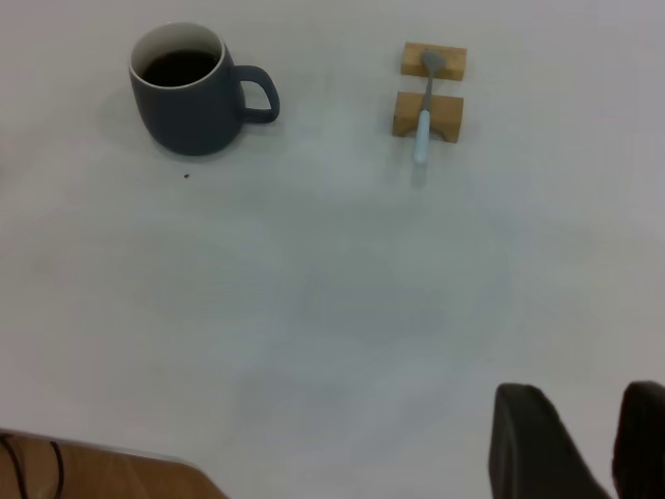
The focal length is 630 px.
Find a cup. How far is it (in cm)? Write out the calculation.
Position in the image: (188, 109)
Edge pixels: (140, 115), (234, 64)
Apparent span = √((234 − 140)² + (115 − 64)²) = 107 px
Actual span ≈ 9.5 cm
Distance = focal length × actual span ÷ apparent span = 630 × 9.5 ÷ 107 = 55.9 cm
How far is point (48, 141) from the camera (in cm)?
60.4
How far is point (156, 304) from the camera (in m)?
0.522
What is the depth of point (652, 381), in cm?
48.6
